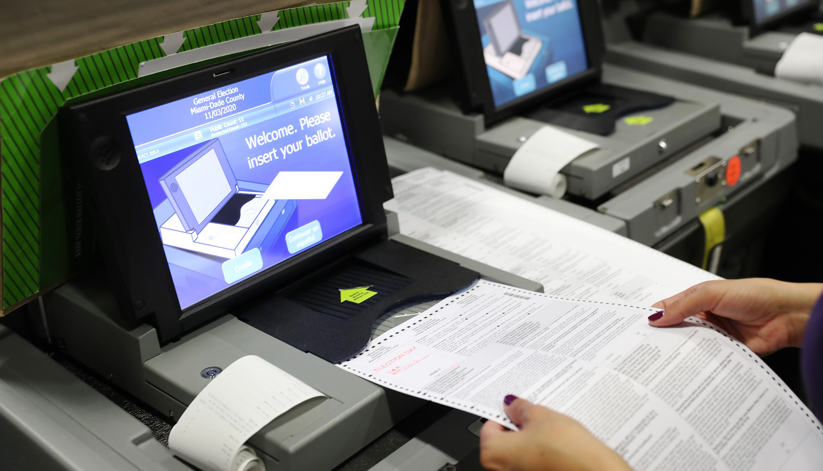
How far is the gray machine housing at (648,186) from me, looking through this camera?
About 134.8 centimetres.
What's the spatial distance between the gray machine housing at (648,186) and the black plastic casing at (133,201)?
About 67.8 centimetres.
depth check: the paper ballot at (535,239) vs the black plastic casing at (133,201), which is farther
The paper ballot.
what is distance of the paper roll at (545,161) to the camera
About 134.4 centimetres.
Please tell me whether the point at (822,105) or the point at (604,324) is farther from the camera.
The point at (822,105).
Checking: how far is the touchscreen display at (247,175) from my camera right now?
About 101.2 centimetres.
